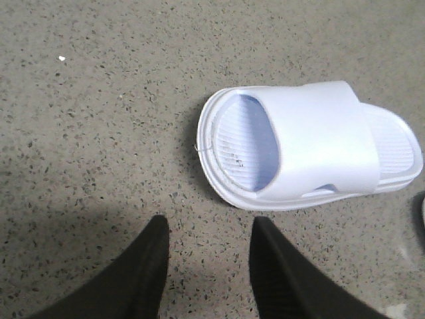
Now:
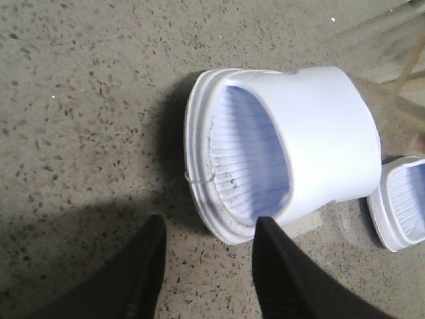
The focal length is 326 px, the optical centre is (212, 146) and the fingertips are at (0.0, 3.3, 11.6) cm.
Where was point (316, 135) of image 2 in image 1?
[309, 131]
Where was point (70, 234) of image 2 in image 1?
[120, 177]
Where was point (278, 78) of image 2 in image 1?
[283, 90]
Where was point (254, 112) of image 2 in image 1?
[259, 113]
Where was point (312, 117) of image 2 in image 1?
[307, 117]
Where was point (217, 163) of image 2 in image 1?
[224, 145]
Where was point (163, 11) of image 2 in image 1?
[201, 52]
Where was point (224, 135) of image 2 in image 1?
[233, 128]
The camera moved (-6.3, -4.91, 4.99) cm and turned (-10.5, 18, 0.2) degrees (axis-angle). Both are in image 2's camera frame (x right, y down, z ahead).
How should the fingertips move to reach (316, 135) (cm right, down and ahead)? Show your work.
In image 1: (309, 131)
Lens distortion: small
Without the rotation = (309, 131) rotated by (10.5, -18, -0.2) degrees = (204, 71)
Disparity in x = 204 - 316 = -112 px
Pixels from centre = 204 - 212 = -8 px
Depth = (focal length · move right - pixels from centre · move ahead) / disparity = (326 · (-6.3) - (-8) · 4.99) / (-112) = (-2053.8 - (-39.92)) / (-112) = -2013.88 / (-112) = 18.0 cm
Right of the camera = (x - centre x) · depth / focal length = (316 - 212) · 18.0 / 326 = 5.7 cm
Down from the camera = (y - centre y) · depth / focal length = (135 - 146) · 18.0 / 326 = -0.6 cm
Offset = (right, down, depth) - fingertips = (5.7, -0.6, 18.0) - (0.0, 3.3, 11.6) = (5.7, -3.9, 6.4) cm
Between the fingers? no
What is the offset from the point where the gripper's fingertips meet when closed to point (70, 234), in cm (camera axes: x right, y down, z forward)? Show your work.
In image 1: (120, 177)
Lens distortion: small
Without the rotation = (120, 177) rotated by (10.5, -18, -0.2) degrees = (-6, 117)
Disparity in y = 117 - 234 = -117 px
Pixels from centre = 117 - 146 = -29 px
Depth = (focal length · move down - pixels from centre · move ahead) / disparity = (326 · (-4.91) - (-29) · 4.99) / (-117) = (-1600.66 - (-144.71)) / (-117) = -1455.95 / (-117) = 12.4 cm
Right of the camera = (x - centre x) · depth / focal length = (70 - 212) · 12.4 / 326 = -5.4 cm
Down from the camera = (y - centre y) · depth / focal length = (234 - 146) · 12.4 / 326 = 3.3 cm
Offset = (right, down, depth) - fingertips = (-5.4, 3.3, 12.4) - (0.0, 3.3, 11.6) = (-5.4, 0.0, 0.8) cm
Between the fingers? no
